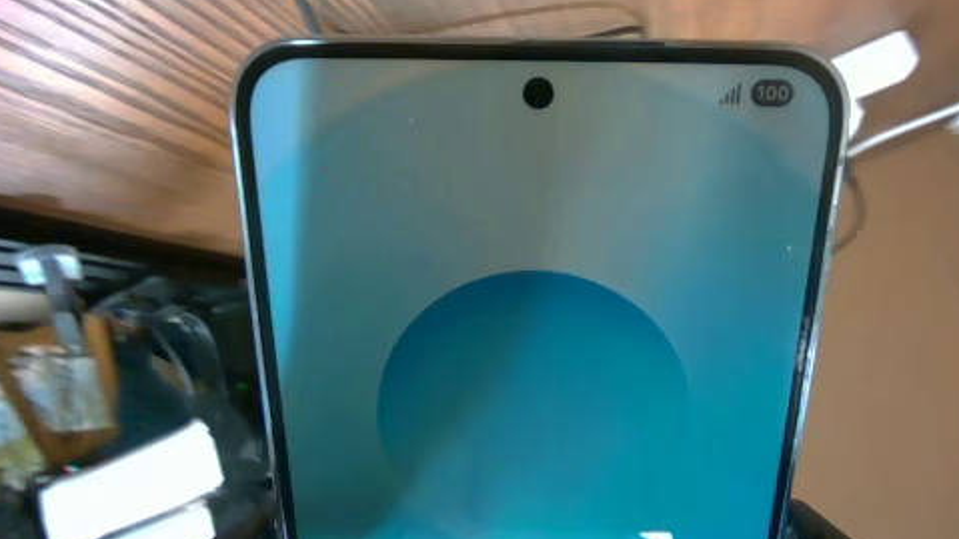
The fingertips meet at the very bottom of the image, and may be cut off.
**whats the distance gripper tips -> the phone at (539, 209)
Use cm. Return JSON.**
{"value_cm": 5}

